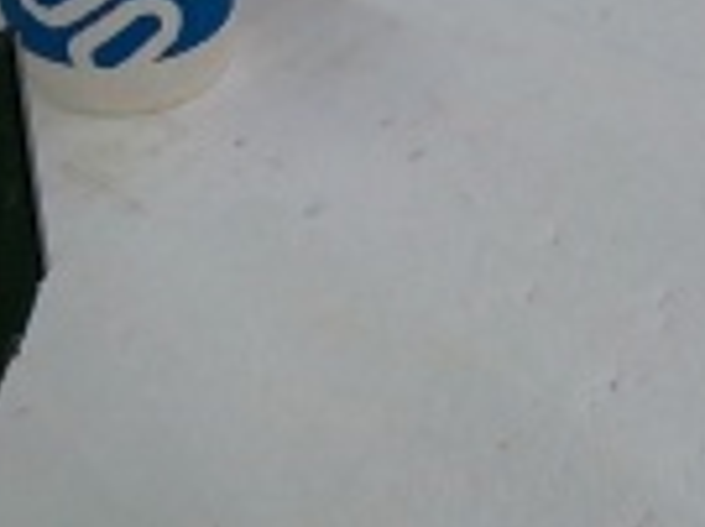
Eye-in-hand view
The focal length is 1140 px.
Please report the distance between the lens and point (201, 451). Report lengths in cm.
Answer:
Point (201, 451) sits about 22.0 cm away.
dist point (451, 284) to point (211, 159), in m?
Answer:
They're about 0.071 m apart.
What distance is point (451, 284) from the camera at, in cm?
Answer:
I'd say 25.1 cm.
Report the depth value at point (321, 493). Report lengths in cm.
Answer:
I'd estimate 21.3 cm.
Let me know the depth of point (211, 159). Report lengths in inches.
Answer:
It's about 11.1 in away.
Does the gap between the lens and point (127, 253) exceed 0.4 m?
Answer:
No.
